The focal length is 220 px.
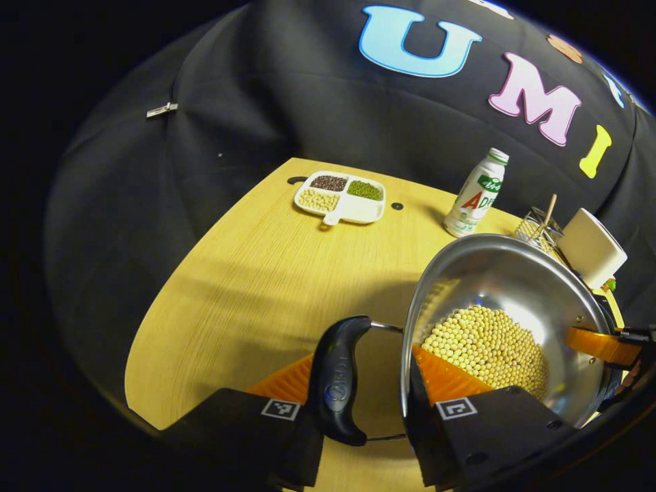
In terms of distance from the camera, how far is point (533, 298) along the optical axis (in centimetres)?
16.7

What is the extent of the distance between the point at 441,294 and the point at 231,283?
8.83 inches

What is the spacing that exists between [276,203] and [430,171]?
0.451 meters

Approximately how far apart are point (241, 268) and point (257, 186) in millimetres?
223

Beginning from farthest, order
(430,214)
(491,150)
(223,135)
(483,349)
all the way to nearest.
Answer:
1. (223,135)
2. (430,214)
3. (491,150)
4. (483,349)

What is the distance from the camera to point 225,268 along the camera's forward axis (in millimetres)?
252

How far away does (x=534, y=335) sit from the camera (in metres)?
0.150

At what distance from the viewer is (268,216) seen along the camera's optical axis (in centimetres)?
34.1

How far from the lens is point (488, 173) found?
0.887 ft

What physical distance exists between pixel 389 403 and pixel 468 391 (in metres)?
0.128

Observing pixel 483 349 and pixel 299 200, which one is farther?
pixel 299 200

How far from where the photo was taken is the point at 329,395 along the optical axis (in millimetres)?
70

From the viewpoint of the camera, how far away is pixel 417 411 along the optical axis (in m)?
0.057

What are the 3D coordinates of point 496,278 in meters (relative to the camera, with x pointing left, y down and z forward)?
(-0.180, 0.040, 0.182)

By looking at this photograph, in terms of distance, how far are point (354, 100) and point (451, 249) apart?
514 millimetres

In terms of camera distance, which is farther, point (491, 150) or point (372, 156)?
point (372, 156)

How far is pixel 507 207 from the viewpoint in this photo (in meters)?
0.533

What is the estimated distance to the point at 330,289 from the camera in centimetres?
25.3

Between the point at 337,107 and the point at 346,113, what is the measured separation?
29mm

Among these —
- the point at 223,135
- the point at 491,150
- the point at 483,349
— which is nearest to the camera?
the point at 483,349

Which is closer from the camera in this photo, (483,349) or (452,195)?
(483,349)

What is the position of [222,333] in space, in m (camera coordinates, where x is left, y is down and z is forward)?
(0.112, 0.097, 0.188)

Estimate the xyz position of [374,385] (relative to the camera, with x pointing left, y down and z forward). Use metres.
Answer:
(-0.037, 0.148, 0.162)
